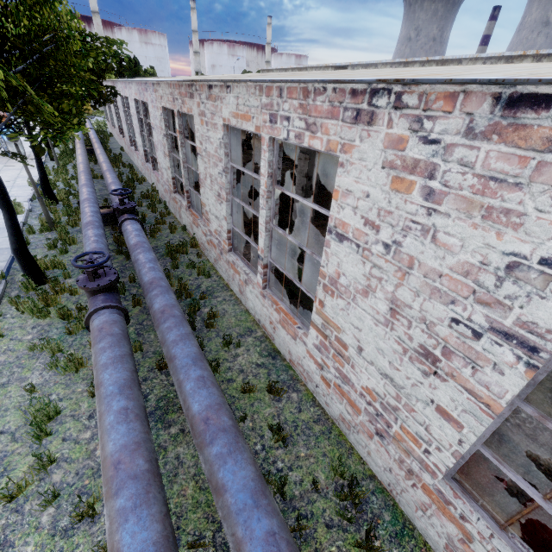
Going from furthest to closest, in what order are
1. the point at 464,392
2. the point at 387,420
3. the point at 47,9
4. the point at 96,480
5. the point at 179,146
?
the point at 179,146 → the point at 47,9 → the point at 96,480 → the point at 387,420 → the point at 464,392

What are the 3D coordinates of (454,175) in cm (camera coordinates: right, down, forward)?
(151, -85, 233)

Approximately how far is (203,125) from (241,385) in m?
6.20

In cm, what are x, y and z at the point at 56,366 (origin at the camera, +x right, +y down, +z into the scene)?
(-441, 181, 554)

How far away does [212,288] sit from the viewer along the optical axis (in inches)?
319

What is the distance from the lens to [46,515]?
12.0ft

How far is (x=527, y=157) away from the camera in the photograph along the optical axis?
6.30 ft

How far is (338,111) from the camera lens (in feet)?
10.6

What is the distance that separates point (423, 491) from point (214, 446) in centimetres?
272

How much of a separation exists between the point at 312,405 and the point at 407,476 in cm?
186

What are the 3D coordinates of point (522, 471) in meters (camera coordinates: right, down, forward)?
(3.91, 3.10, 4.38)

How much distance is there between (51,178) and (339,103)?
17892 millimetres

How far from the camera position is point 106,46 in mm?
5711

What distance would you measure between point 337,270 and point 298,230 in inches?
238

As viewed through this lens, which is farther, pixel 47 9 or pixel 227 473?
pixel 47 9

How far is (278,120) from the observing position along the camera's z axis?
13.9ft

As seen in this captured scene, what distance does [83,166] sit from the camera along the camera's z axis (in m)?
13.7

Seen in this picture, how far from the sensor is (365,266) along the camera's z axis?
3447mm

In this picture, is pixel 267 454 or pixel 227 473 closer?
pixel 227 473

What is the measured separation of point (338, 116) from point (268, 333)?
186 inches

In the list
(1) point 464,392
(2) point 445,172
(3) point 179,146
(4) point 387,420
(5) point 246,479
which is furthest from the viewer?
(3) point 179,146

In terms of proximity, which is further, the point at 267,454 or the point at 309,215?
the point at 309,215

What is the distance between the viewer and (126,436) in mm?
3334
